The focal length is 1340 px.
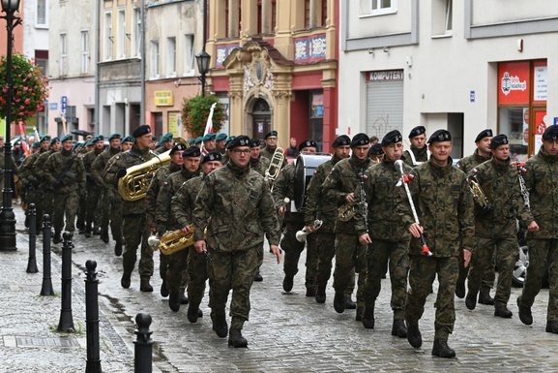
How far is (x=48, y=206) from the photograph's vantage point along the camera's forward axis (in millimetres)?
24227

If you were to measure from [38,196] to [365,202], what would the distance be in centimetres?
1296

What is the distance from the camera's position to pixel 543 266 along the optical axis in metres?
13.1

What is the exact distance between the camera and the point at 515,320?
13482 mm

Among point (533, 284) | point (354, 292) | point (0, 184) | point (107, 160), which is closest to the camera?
point (533, 284)

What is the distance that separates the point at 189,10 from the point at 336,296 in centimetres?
3201

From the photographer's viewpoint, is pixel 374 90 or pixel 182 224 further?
pixel 374 90

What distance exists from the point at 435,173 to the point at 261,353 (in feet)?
7.07

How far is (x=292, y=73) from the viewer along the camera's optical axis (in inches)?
1501

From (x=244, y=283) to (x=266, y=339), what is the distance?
2.12 feet

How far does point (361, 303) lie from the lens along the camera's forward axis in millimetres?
13175

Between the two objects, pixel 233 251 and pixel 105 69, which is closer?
pixel 233 251

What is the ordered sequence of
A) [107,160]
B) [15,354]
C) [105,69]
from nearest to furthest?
[15,354], [107,160], [105,69]

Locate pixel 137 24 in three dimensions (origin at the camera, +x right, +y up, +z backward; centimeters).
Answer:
(-528, 604, -4988)

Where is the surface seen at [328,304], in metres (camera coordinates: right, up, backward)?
(0.54, -1.30, -14.73)

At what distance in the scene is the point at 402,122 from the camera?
108 feet

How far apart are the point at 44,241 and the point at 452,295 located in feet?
15.9

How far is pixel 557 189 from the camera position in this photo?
42.9 feet

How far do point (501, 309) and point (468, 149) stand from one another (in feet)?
54.0

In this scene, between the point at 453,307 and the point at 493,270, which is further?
the point at 493,270

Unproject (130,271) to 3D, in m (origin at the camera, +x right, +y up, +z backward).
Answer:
(-1.83, -1.05, -16.45)

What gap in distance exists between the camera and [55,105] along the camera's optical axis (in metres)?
58.3

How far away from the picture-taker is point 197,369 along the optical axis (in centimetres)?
1075
